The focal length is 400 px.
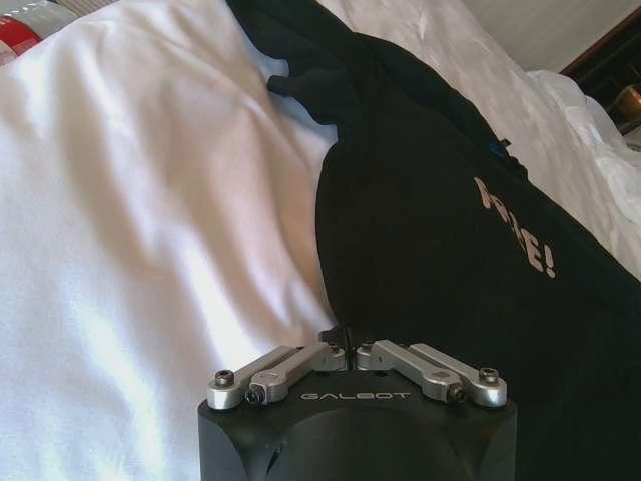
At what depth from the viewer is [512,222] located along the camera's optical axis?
443mm

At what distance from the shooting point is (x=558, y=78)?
163.2 cm

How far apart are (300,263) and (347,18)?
422 millimetres

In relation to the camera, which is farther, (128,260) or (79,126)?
(79,126)

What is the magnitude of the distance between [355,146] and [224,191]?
0.468 ft

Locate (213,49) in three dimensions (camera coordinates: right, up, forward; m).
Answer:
(-0.083, 0.149, 0.298)

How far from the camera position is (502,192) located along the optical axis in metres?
0.474

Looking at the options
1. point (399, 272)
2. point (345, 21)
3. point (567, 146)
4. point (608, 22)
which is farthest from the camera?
point (608, 22)

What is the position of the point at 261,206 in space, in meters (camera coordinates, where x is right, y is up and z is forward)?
(-0.037, 0.024, 0.240)

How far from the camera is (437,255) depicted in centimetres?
32.1

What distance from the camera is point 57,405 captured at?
5.41 inches

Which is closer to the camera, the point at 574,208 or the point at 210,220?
the point at 210,220

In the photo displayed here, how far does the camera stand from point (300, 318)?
211 mm

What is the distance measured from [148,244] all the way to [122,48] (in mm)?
143

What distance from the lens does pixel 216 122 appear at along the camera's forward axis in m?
0.257

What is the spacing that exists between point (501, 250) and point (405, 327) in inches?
7.00

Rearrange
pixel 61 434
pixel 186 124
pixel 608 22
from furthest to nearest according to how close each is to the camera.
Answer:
1. pixel 608 22
2. pixel 186 124
3. pixel 61 434

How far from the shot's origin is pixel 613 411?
14.13 inches

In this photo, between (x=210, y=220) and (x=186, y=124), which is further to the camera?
(x=186, y=124)

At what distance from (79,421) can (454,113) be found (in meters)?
0.498

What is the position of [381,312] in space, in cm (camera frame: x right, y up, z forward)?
(3.8, -4.2, 25.5)

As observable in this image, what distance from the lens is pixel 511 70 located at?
119.9cm
